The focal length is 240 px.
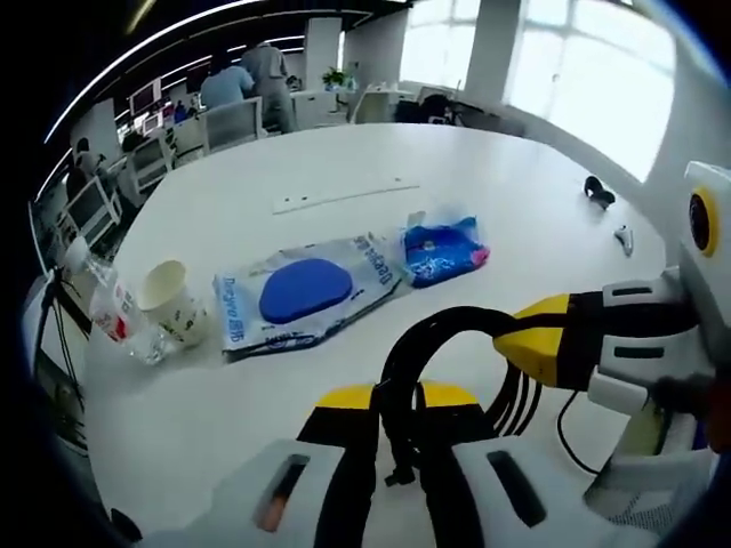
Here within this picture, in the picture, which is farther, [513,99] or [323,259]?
[513,99]

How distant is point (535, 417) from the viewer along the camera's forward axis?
0.625ft

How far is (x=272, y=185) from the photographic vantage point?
1.464ft

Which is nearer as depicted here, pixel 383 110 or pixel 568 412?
pixel 568 412

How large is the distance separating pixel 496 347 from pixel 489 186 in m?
0.512

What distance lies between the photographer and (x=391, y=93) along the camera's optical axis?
2377 millimetres

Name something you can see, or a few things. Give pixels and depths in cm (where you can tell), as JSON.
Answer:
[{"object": "clear plastic bottle", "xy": [109, 303]}, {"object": "small blue packet", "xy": [443, 251], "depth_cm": 32.1}, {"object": "white table", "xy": [343, 161], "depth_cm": 54.1}, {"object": "paper cup", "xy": [171, 299]}, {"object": "table stand office chairs", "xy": [229, 120], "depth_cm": 107.2}]

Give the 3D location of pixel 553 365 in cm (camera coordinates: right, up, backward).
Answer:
(7.6, -3.9, -8.8)

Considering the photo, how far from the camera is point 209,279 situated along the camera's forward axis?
271 millimetres

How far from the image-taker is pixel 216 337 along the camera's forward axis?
0.219 meters

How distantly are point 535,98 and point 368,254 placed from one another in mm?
2734

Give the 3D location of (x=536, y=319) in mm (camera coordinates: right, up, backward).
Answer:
(84, -21, -119)

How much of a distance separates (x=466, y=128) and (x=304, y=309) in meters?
1.228

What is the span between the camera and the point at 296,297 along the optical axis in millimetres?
253

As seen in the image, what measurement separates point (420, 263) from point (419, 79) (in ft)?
13.521

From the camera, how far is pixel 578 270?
0.356 meters

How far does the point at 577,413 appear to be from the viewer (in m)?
0.187

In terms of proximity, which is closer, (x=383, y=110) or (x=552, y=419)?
(x=552, y=419)
